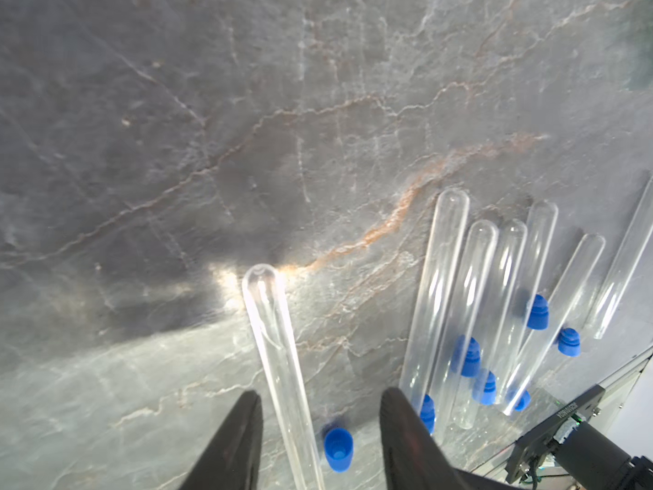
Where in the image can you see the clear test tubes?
(466, 296)

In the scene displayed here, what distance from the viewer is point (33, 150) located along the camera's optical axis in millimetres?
69

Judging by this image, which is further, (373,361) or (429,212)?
(373,361)

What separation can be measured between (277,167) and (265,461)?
135mm

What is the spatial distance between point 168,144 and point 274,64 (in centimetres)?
3.7

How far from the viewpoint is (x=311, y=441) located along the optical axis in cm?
16.5

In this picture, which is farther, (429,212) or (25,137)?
(429,212)

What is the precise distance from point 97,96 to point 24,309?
57 mm

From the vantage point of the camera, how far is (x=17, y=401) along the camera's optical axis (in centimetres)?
8.8

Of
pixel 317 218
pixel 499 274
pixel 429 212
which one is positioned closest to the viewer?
pixel 317 218

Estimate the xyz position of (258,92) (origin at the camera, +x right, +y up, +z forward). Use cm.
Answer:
(-2.0, 4.2, 8.7)

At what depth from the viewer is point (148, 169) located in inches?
3.20

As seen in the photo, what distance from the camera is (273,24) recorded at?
8.3 cm

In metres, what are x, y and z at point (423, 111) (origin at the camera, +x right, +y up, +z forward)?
(0.037, 0.048, 0.119)

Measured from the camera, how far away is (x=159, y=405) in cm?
11.2

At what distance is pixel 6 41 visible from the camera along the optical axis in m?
0.060

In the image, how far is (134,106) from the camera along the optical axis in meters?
0.075

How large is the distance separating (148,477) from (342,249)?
4.48 inches
